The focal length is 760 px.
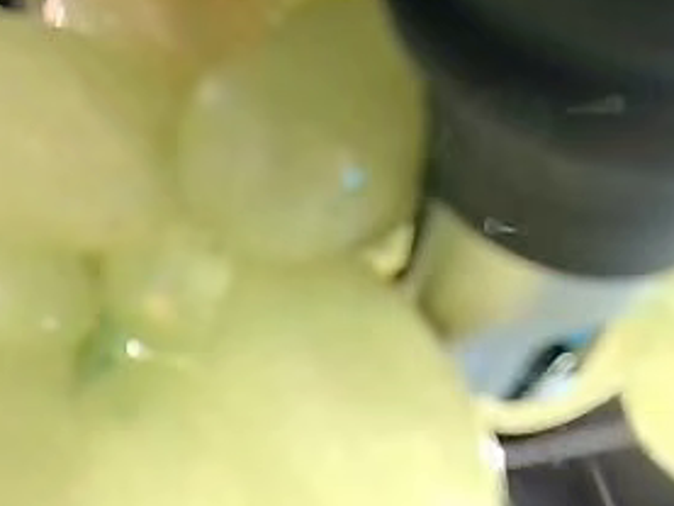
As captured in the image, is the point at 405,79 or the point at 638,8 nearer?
the point at 638,8

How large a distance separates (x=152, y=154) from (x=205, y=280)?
1.5 cm

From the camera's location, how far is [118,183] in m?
0.076

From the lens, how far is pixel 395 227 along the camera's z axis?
7.7 centimetres

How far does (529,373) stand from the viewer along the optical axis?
8.5 centimetres

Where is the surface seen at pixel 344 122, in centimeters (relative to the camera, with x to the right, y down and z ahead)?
(0.0, -1.2, 7.2)

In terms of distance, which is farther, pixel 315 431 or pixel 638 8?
pixel 315 431

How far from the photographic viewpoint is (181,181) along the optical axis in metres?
0.077

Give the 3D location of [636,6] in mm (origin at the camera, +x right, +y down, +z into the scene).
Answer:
(17, -14, 47)

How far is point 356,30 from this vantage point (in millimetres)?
75

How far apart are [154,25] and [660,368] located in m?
0.069

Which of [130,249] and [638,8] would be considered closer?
[638,8]

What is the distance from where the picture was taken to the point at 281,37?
7.6 centimetres

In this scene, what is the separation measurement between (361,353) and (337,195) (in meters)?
0.017

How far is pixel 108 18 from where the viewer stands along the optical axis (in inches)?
3.35

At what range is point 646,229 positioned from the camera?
0.205ft

